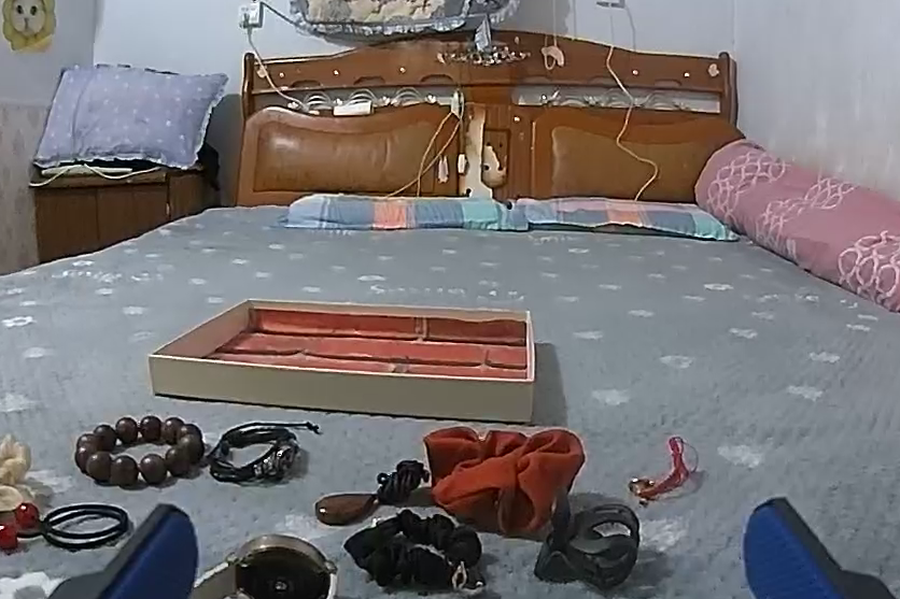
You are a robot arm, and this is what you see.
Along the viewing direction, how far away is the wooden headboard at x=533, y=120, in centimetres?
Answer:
220.7 centimetres
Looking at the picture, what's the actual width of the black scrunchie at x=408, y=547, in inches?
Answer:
2.7 inches
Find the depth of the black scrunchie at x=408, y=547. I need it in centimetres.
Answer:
30.3 centimetres
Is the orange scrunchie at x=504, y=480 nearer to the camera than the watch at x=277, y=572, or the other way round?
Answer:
the watch
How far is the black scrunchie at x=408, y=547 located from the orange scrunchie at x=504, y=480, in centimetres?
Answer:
7.1 centimetres
